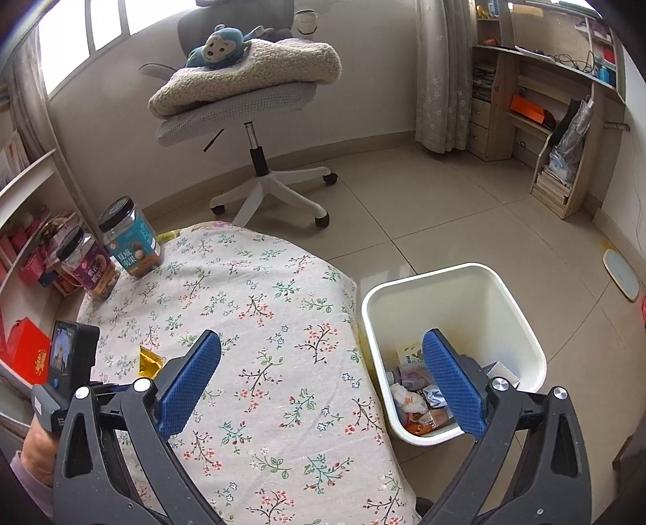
- Is the teal-labelled jar at pixel <131, 242> more distant from the camera than 900 millimeters? Return a boolean.
- false
- Is the bin at pixel <521, 323> more distant from the camera than 190 millimeters? Return a boolean.
- true
- Is the surface at <336, 366> more distant from the camera than 200 millimeters? Return a boolean.
- true
- Is the office chair at pixel <250, 117> more distant from the camera than 260 millimeters? Return a boolean.
- true
- Is the folded blanket at pixel <259, 71> more distant from the camera than 300 millimeters? Return a boolean.
- true
